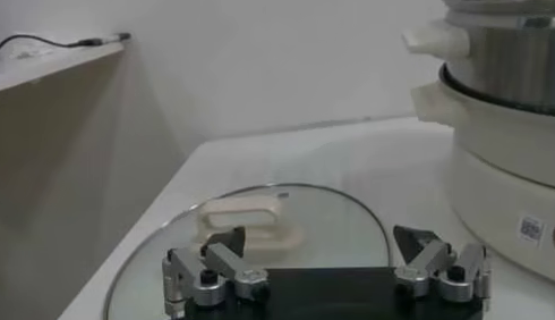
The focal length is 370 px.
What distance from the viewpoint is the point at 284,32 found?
0.632m

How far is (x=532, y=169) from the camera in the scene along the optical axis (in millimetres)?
258

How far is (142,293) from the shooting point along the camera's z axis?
0.377 m

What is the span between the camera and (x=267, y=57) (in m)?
0.654

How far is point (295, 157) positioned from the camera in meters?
0.594

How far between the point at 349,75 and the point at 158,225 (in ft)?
1.299

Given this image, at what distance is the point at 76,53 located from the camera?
576mm

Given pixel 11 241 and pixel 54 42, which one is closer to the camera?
pixel 54 42

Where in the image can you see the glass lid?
(332, 217)

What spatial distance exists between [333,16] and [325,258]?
416 millimetres

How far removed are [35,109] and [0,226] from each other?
12.66 inches

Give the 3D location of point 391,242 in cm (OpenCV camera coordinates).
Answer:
(11.4, 8.1, 36.6)

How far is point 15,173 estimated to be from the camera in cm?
81.8

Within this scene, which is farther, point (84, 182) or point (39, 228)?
point (39, 228)

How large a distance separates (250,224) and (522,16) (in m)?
0.280

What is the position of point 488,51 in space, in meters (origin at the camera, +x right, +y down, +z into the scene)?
(0.154, -0.079, 0.257)

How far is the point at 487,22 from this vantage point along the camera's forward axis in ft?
0.820
